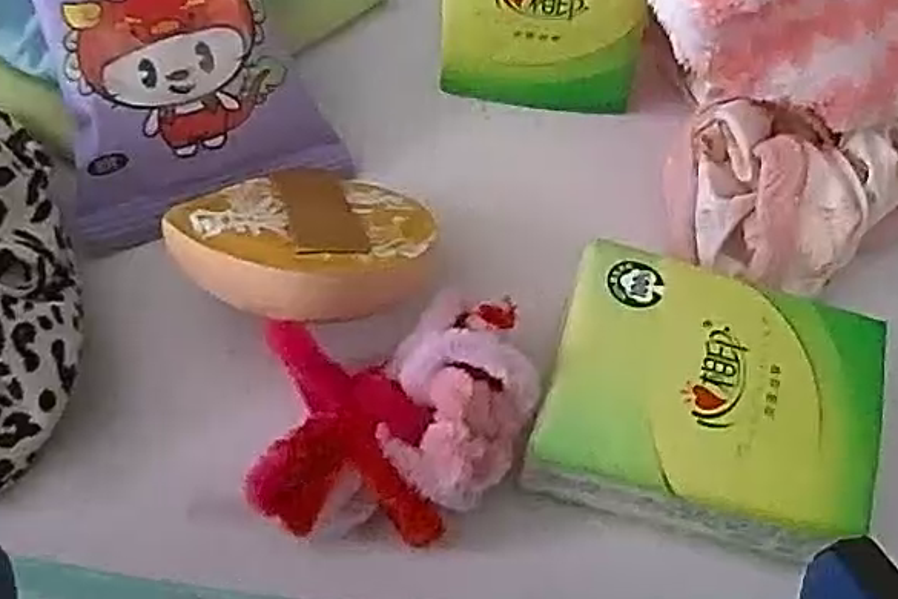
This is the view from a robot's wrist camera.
The orange oval case seen at (x=300, y=241): which way does the pink satin scrunchie have to move to get there, right or left?
Answer: Left
Estimate the width of the orange oval case seen at (x=300, y=241): is it below 0.03 m? Yes or no?
Answer: No
In terms of the image's left and right, which way does the purple wipes pack go to reach the pink satin scrunchie?
Answer: Right
